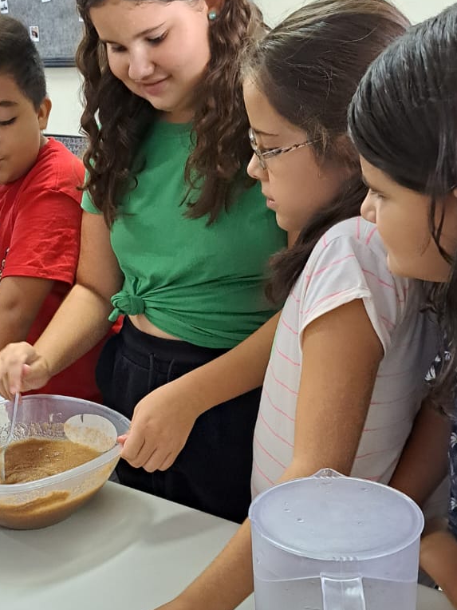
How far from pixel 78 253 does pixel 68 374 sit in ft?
0.74

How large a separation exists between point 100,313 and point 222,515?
1.30 feet

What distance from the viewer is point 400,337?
913 mm

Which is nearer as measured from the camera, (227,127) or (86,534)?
(86,534)

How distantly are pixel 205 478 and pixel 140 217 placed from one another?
1.35 ft

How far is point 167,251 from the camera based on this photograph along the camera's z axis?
1276 millimetres

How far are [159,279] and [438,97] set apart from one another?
0.64m

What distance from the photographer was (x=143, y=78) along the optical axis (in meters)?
1.19

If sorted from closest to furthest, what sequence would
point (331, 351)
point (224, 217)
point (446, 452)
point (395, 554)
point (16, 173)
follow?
point (395, 554)
point (331, 351)
point (446, 452)
point (224, 217)
point (16, 173)

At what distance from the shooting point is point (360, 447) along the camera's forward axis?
967 mm

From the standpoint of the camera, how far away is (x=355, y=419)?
864 mm

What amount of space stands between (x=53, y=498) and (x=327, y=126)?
535mm

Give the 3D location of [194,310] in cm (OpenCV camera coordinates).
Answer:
(-5, 1, 126)

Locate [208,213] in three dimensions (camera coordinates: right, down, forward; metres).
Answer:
(-0.03, -0.13, 1.22)

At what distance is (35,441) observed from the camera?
1.15 metres

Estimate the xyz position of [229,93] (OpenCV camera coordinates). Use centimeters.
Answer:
(0, -29, 120)

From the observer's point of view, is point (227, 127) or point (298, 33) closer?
point (298, 33)

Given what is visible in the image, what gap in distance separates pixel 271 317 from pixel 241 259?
9cm

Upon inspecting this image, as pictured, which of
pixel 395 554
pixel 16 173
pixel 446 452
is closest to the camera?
pixel 395 554

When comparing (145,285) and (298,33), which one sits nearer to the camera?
(298,33)

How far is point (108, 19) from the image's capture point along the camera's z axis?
1184 millimetres

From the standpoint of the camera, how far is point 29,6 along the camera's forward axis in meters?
3.56

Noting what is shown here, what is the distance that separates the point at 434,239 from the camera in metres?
0.75
